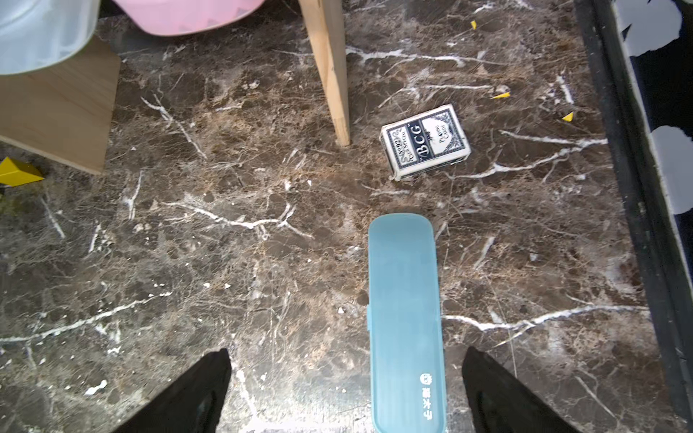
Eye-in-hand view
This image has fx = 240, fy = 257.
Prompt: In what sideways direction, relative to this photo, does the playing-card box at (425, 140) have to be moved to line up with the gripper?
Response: Left

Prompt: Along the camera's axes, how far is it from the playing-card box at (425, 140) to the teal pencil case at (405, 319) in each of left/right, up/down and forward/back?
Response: Left by 0.033 m, down by 0.189 m, back by 0.034 m

